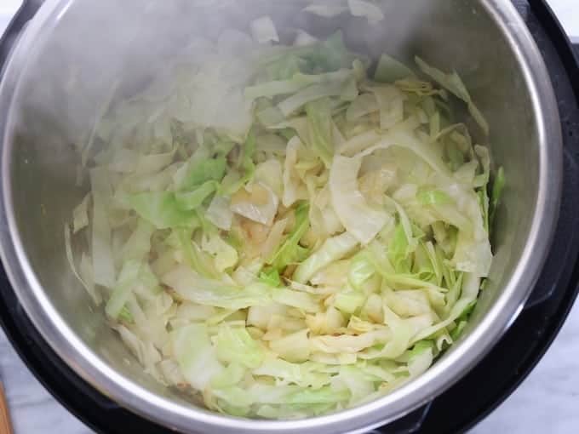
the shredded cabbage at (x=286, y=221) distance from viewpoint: 514 mm
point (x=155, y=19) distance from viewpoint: 491 mm
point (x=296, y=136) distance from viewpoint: 523 mm
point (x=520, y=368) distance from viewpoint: 441 mm
